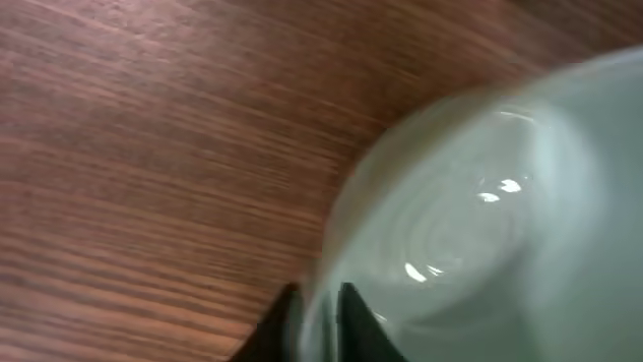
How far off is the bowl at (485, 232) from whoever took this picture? around 4.4 inches
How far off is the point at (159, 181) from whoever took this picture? around 3.9 inches
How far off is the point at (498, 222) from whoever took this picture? around 4.4 inches
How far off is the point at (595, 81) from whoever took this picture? around 4.0 inches
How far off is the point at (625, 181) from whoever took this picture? around 4.4 inches
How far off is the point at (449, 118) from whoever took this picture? around 3.9 inches
